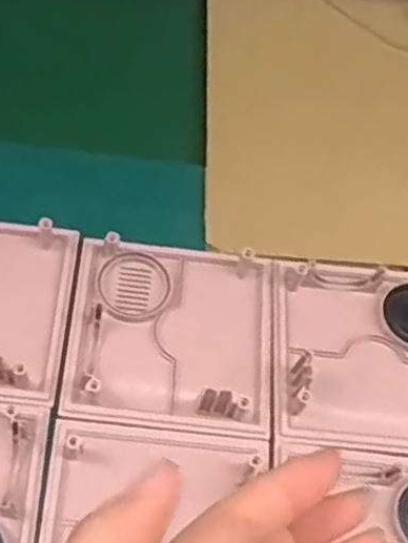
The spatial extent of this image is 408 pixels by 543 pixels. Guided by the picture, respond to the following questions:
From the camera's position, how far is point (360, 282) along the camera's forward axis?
0.427 metres

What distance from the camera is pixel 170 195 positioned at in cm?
46.5

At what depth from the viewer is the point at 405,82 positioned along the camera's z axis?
0.521 m

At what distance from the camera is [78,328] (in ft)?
1.292

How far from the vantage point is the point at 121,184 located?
47.1cm

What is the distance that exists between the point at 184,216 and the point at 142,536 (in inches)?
11.84

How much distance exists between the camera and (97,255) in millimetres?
418

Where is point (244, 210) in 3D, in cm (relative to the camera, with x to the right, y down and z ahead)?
(2.3, -3.6, 45.8)

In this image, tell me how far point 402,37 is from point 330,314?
0.762ft

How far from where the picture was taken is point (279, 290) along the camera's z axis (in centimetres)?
42.6

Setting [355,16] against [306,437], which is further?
[355,16]

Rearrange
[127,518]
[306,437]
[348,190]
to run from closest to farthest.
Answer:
1. [127,518]
2. [306,437]
3. [348,190]

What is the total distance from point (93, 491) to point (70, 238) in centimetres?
14.6

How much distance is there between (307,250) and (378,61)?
16.0cm

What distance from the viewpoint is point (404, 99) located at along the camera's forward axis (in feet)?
1.678

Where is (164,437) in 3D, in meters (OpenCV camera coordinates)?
(-0.020, 0.084, 0.371)

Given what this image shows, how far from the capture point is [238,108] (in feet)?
1.605

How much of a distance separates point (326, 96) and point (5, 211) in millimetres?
220

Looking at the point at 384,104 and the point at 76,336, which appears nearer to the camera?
the point at 76,336

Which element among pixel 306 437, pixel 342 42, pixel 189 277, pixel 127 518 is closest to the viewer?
pixel 127 518

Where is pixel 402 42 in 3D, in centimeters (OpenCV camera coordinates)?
(13.4, -15.6, 54.4)

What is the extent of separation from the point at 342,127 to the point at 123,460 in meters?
0.259

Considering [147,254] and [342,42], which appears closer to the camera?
[147,254]
